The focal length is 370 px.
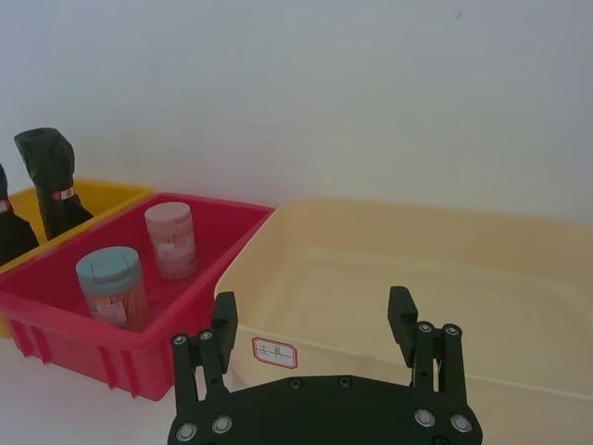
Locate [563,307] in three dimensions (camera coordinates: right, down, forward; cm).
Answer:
(28.1, 9.0, 38.2)

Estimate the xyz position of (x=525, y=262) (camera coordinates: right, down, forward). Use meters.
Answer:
(0.263, 0.046, 0.417)

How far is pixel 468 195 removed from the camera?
412 millimetres

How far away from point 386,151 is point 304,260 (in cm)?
16.9

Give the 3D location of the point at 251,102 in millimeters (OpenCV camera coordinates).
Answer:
(-56, -146, 441)

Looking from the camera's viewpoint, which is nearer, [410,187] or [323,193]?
[410,187]

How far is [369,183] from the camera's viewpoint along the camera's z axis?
1.450 ft

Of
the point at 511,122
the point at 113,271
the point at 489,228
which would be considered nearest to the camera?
the point at 113,271

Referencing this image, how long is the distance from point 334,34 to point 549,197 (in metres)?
0.286

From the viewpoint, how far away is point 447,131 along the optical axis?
38.8 cm

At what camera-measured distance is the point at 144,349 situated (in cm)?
25.0

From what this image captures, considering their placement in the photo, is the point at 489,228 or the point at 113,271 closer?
the point at 113,271

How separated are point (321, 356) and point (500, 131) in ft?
0.992

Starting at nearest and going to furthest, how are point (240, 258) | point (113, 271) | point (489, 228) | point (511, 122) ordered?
point (113, 271), point (240, 258), point (511, 122), point (489, 228)

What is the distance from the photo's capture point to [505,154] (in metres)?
0.379

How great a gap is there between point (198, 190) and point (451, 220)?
0.336 metres

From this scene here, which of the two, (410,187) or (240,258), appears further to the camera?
(410,187)

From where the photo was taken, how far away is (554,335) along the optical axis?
349 millimetres

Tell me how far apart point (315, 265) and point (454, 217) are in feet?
0.578

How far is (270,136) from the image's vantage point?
454 millimetres

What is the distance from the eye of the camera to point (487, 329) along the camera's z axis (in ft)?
1.170

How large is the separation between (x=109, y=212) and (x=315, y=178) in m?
0.256

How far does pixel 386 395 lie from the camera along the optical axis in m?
0.107
